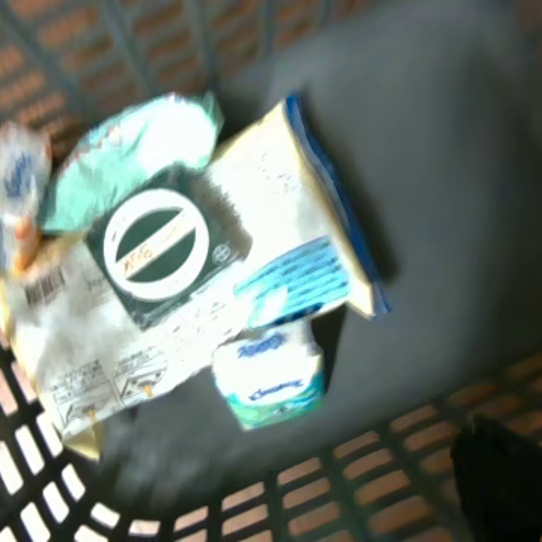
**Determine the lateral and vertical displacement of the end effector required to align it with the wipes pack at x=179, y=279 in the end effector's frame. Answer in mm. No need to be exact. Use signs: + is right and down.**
[-16, 41]

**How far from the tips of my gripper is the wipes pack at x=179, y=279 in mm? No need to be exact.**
159

